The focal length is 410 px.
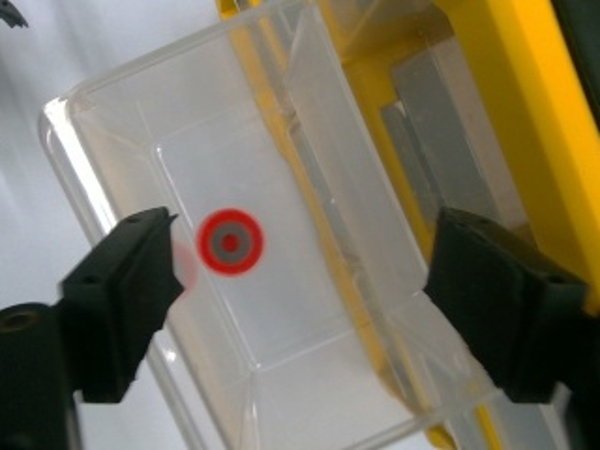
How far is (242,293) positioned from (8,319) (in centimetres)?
33.3

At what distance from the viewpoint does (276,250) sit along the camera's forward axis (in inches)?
15.63

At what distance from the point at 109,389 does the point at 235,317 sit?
326 mm

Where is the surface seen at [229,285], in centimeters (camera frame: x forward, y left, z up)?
(39.1, 6.9, -5.9)

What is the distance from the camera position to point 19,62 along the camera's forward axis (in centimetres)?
34.9

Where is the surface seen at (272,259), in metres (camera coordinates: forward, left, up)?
(0.397, 0.027, -0.034)

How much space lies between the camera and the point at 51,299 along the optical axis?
363 millimetres

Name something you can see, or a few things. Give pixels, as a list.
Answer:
- red ring (229, 242)

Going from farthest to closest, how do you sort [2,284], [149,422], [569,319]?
[149,422], [2,284], [569,319]

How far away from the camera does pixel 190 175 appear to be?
1.248 ft

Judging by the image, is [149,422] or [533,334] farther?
[149,422]

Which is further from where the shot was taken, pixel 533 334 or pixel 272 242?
pixel 272 242

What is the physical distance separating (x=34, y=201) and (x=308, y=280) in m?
0.27

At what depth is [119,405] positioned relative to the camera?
1.242ft

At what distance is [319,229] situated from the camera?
15.69 inches

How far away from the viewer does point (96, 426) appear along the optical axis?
14.80 inches

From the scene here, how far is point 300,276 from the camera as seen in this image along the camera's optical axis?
40.2cm
